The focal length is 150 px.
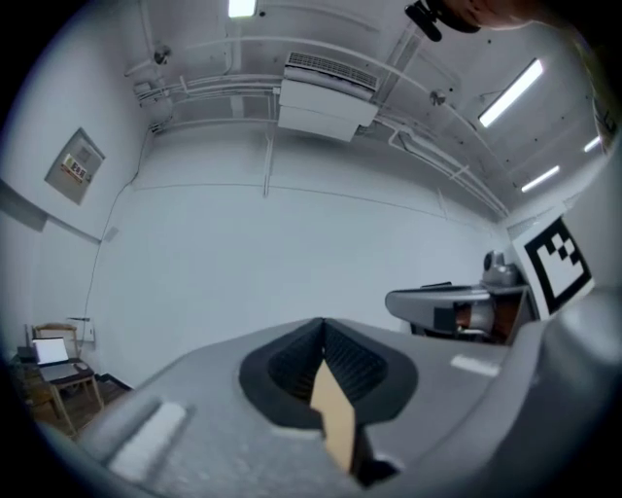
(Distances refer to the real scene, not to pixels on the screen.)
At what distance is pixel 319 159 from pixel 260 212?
924mm

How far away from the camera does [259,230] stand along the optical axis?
113.5 cm

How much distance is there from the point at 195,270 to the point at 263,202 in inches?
30.93

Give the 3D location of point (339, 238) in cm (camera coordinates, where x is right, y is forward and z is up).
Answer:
(19.1, 126.5, 6.9)

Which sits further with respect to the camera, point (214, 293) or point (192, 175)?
point (192, 175)

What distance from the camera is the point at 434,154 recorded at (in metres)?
1.464

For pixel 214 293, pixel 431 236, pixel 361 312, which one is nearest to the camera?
pixel 214 293

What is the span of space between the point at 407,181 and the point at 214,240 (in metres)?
2.361

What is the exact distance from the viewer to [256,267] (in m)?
1.046

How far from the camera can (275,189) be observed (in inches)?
50.16

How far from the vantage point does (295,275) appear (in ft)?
3.599

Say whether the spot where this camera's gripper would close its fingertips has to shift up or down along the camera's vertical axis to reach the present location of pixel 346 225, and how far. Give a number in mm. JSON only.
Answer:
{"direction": "up", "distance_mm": 251}

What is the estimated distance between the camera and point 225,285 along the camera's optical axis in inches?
37.66

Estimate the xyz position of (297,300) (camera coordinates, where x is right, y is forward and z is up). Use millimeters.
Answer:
(-147, 1045, -397)

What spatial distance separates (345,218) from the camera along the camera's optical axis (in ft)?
4.398

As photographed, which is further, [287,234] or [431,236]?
[431,236]

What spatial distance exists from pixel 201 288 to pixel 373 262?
1.427 metres

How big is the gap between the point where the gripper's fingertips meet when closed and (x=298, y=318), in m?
1.024

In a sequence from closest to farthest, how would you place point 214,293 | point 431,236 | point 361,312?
point 214,293 → point 361,312 → point 431,236

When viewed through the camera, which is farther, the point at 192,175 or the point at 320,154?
the point at 320,154

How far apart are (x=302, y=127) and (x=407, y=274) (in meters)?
1.915

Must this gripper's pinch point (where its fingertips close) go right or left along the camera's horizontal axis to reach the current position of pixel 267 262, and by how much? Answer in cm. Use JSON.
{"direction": "left", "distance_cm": 38.9}

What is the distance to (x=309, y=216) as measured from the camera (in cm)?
126.7

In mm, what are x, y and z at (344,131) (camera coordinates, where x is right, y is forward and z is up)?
(306, 1416, 1318)

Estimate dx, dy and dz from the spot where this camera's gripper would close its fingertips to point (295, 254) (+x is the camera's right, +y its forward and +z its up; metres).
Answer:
(-0.180, 1.035, -0.008)

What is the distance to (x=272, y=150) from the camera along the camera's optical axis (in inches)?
56.09

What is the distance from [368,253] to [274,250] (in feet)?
2.681
